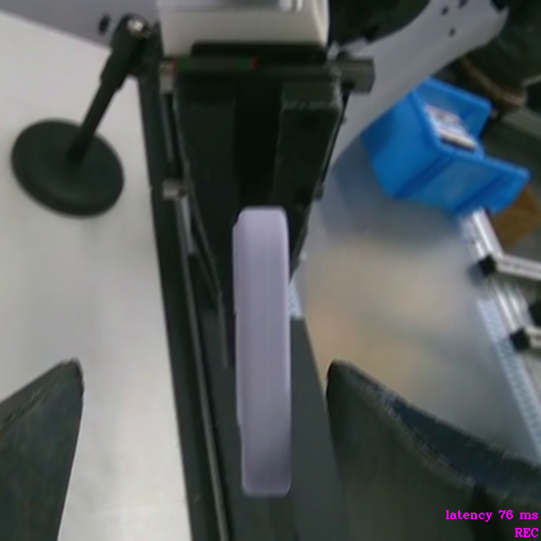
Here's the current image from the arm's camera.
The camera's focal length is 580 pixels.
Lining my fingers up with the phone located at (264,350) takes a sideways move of 1.5 centimeters to the right.
